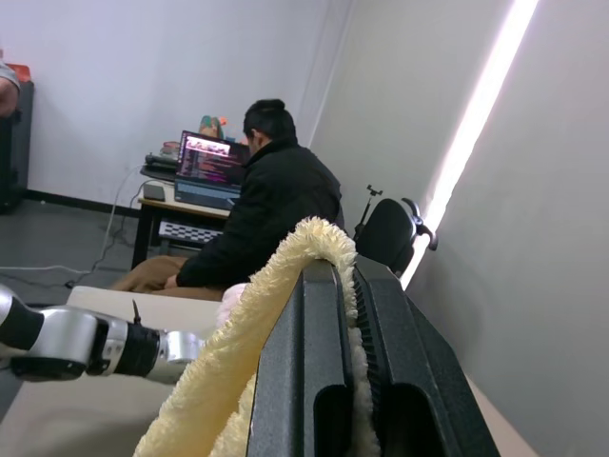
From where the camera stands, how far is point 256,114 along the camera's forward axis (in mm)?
1203

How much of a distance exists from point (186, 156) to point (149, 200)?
10.42 inches

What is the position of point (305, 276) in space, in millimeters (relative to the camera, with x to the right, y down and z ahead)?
(1, 10, 77)

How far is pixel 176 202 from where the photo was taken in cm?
126.3

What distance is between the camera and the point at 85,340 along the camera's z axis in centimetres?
36.7

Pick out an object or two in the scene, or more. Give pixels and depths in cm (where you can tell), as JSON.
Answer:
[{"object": "seated person", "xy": [262, 215]}, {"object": "laptop", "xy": [208, 162], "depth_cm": 143.3}]

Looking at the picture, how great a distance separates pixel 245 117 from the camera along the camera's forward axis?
1.241 m

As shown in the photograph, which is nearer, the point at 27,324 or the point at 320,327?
the point at 320,327

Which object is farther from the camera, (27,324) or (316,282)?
(27,324)

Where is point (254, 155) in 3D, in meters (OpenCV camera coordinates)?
(-0.140, -0.215, 1.114)

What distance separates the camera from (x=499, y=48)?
3.639 feet

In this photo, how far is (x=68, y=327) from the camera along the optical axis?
0.361 m

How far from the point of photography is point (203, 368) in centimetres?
10.4

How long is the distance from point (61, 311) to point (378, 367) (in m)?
0.399

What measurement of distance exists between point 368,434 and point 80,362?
38.5 centimetres

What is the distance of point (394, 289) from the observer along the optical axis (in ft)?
0.247

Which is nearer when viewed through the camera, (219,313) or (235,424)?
(235,424)
